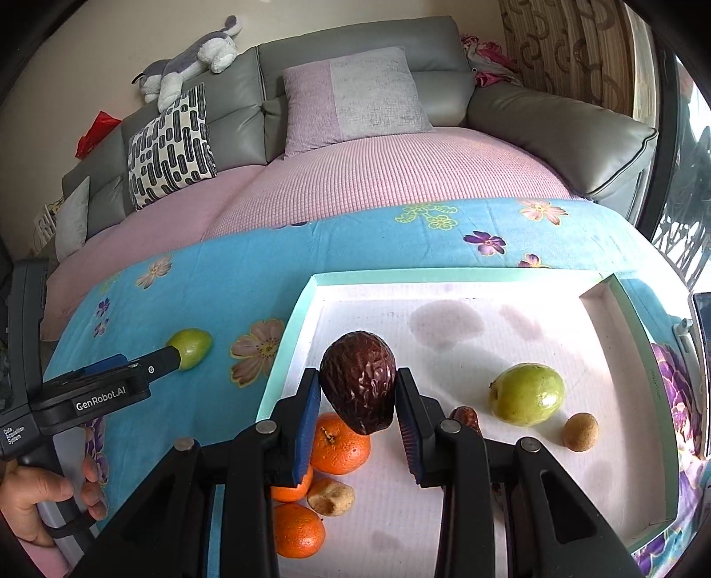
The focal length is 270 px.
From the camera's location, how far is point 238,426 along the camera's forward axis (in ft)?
0.593

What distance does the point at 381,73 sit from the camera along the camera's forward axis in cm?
55.3

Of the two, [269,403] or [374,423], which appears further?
[269,403]

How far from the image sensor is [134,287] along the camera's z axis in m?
0.352

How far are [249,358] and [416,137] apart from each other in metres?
0.603

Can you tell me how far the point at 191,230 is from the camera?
1.664 feet

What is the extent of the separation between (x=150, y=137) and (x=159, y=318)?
0.846 meters

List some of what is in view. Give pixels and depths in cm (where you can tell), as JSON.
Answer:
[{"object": "grey sofa", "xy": [555, 129], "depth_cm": 37.1}, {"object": "green fruit", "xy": [526, 394], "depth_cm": 12.3}, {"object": "wrinkled dark-brown fruit", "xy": [358, 383], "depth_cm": 10.4}, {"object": "tan lumpy fruit", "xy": [330, 496], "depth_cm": 12.0}, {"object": "small brown round fruit", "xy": [580, 431]}]

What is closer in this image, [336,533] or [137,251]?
[336,533]

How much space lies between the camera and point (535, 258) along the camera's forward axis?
0.787 ft

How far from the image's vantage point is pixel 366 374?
10.5 centimetres

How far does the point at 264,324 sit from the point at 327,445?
0.149m

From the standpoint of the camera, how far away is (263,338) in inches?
9.42

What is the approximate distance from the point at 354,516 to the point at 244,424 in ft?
0.349

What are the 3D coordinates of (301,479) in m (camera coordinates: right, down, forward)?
(-0.016, 0.051, 0.067)

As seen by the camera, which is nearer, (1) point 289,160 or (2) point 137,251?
(2) point 137,251

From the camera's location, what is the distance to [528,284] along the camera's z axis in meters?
0.199

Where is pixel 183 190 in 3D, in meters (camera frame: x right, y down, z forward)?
(-0.547, -0.369, 0.691)
